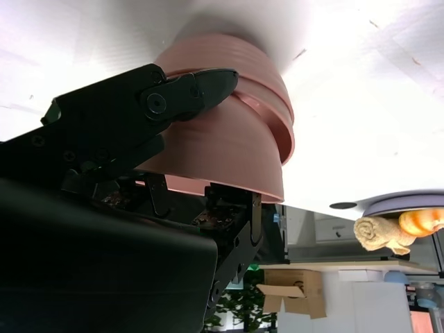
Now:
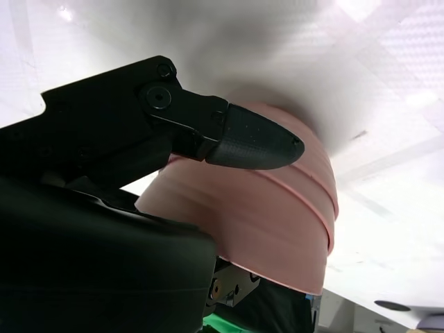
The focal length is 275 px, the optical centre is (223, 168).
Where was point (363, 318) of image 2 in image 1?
[323, 228]
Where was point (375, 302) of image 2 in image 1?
[330, 206]
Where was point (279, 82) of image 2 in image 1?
[226, 12]
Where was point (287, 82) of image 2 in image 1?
[233, 11]
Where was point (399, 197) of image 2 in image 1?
[338, 104]
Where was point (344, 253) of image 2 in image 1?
[301, 167]
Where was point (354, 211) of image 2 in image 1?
[304, 125]
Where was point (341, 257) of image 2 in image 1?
[299, 171]
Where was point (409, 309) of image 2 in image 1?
[356, 204]
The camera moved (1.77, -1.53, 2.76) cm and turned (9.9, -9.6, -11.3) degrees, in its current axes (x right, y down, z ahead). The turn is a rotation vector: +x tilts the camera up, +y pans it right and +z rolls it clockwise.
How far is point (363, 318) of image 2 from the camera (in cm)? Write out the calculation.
Match in image 1: (323, 228)
Lens distortion: small
Corrected for the turn = (323, 228) rotated by (-9.9, 9.6, 11.3) degrees = (366, 314)
Disparity in y = 314 - 318 = -4 px, too small to triangulate
Estimated depth ~ 152.0 cm
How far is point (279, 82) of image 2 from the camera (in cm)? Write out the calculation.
Match in image 1: (226, 12)
Lens distortion: small
Corrected for the turn = (226, 12) rotated by (-9.9, 9.6, 11.3) degrees = (295, 74)
Disparity in x = 295 - 279 = 16 px
Pixels from centre = 295 - 223 = 72 px
Depth = (focal length * move right - pixels from centre * move ahead) / disparity = (275 * 1.77 - 72 * 2.76) / 16 = (486.75 - 198.72) / 16 = 288.03 / 16 = 18.0 cm
